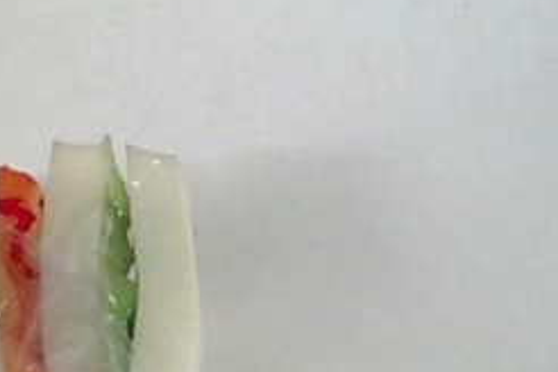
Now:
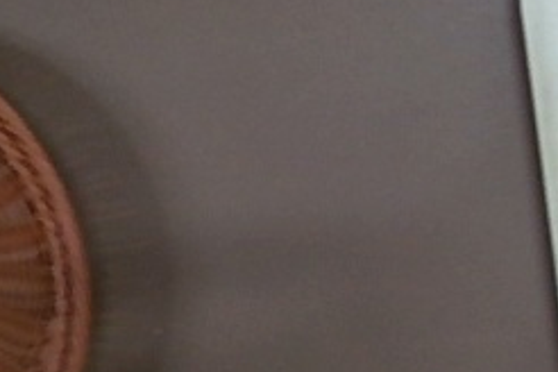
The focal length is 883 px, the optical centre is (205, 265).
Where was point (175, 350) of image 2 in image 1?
out of view
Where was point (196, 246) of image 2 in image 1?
out of view
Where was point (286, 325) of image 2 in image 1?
out of view
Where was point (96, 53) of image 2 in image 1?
out of view
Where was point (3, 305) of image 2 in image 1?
out of view
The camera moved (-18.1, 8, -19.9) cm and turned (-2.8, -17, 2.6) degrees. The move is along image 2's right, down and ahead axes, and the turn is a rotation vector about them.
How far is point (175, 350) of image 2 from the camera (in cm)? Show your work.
Same point in image 1: out of view, so can't triangulate
Depth by eye ≈ 53.8 cm
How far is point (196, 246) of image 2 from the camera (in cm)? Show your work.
Same point in image 1: out of view, so can't triangulate
Depth by eye ≈ 52.3 cm
